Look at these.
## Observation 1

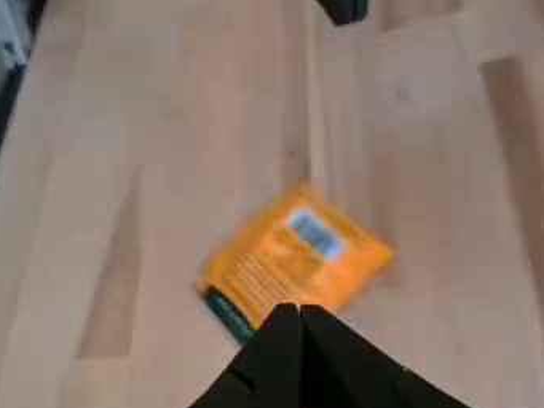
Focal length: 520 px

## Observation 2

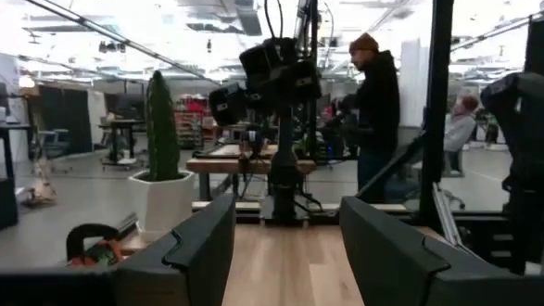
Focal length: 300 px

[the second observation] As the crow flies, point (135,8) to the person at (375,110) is 4.676 metres.
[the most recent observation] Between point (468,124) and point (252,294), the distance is 4.019 metres.
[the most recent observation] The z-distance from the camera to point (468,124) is 3.635 metres.
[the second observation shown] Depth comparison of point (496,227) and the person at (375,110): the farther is the person at (375,110).
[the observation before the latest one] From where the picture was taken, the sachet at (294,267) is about 0.232 metres away.
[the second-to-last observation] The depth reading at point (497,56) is 0.259 metres.
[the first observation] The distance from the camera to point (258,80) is 0.306 metres.
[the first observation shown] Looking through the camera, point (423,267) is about 0.218 metres away.
